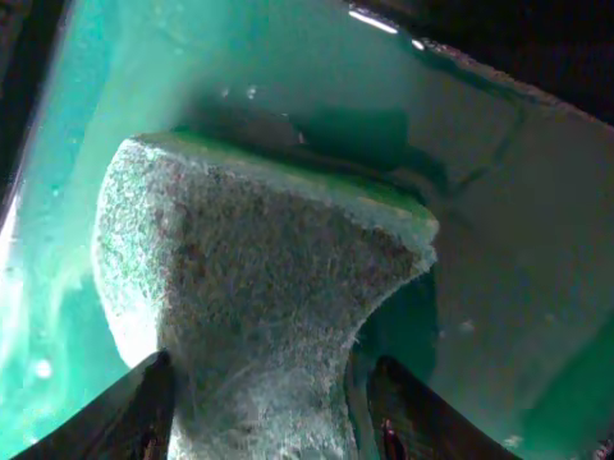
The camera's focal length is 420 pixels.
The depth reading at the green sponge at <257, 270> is 82 mm.
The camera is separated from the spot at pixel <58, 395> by 121 mm.
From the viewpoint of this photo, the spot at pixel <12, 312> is 116 mm away.
